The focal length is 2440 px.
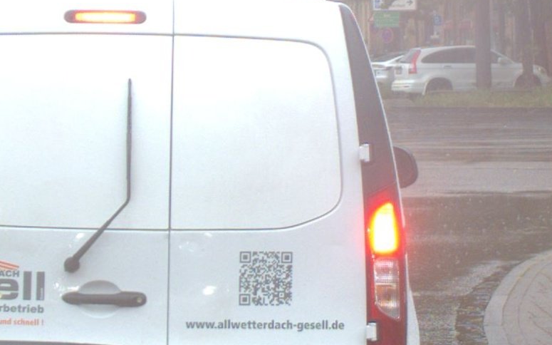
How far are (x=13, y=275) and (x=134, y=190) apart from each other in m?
0.44

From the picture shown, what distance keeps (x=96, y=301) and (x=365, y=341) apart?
763 mm

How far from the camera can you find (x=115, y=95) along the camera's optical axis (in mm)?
6858

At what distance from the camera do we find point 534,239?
22.5ft

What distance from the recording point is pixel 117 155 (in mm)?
6841

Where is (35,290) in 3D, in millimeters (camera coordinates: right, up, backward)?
(-675, -328, -6836)

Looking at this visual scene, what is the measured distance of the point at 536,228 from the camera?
6.94 metres

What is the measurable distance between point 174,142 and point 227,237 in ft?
1.00

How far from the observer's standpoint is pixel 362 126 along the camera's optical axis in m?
6.91

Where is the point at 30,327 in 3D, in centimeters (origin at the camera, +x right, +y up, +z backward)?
(-69, -43, -686)

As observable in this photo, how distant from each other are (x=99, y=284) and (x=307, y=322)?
59 cm

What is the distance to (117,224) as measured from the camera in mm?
6837

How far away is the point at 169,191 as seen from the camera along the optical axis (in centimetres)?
685

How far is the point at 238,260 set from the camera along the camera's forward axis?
22.4 feet

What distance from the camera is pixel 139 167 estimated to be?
6.84 m

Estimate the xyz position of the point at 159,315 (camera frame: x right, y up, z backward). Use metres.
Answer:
(-0.33, -0.40, -6.82)

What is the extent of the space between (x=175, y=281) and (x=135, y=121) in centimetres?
46

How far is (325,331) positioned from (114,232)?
655mm
